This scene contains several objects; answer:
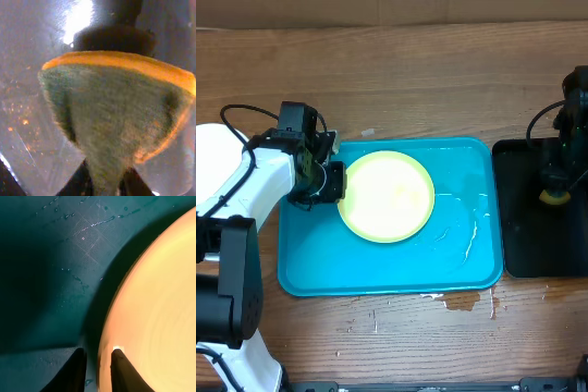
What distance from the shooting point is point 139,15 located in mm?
92

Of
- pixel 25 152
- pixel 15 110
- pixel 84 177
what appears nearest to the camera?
pixel 84 177

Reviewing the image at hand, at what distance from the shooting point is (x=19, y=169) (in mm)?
167

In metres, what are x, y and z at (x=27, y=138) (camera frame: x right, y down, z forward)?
(-0.057, 0.032, 0.145)

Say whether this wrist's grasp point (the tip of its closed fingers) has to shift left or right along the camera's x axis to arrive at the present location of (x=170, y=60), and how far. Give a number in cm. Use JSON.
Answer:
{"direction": "right", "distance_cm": 3.8}

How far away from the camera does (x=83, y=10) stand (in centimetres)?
9.4

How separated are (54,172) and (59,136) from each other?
0.149ft

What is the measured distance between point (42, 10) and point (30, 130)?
0.09m

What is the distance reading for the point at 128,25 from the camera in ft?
0.31

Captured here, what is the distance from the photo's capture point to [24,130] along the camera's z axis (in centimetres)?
14.1

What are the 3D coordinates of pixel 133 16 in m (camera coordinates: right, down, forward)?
(0.019, -0.043, 0.092)

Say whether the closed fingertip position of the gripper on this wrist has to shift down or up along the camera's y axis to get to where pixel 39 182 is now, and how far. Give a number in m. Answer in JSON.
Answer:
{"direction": "down", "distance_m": 0.047}

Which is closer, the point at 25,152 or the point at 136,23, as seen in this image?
the point at 136,23

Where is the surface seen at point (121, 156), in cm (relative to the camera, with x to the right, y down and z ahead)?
(0.9, 2.2, 6.6)

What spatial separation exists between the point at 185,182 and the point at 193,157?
0.03m

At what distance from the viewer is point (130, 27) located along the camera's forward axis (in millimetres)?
95

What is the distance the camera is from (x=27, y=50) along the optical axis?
0.358 feet

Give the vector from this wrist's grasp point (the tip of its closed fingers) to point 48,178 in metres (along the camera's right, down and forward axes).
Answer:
(-0.051, 0.042, 0.075)

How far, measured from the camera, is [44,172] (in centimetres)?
16.5

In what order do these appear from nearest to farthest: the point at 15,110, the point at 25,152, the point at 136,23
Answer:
the point at 136,23 → the point at 15,110 → the point at 25,152

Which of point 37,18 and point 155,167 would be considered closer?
point 37,18

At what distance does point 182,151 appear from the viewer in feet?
0.45

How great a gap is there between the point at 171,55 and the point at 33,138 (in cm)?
11.9

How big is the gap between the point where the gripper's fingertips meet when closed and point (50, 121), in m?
0.06

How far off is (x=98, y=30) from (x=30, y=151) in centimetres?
11.5

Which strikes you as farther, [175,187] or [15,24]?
[175,187]
